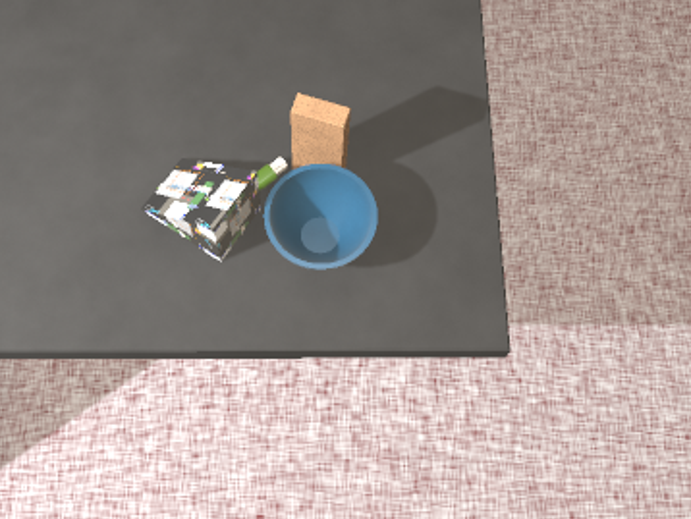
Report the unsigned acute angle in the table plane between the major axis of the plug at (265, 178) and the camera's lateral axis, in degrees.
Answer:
41
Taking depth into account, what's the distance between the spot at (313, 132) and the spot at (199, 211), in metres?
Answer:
0.126
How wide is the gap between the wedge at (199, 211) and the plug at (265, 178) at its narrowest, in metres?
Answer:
0.012
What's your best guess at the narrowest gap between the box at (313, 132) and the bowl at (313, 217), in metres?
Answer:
0.006
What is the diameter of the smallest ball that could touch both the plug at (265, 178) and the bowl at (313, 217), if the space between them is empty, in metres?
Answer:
0.037
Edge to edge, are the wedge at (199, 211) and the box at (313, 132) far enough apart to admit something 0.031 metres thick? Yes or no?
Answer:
yes
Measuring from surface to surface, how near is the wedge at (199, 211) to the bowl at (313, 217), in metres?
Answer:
0.013
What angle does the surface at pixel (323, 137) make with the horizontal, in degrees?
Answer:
90
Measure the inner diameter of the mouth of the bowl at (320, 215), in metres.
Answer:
0.094
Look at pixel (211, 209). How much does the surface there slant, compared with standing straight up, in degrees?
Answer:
49
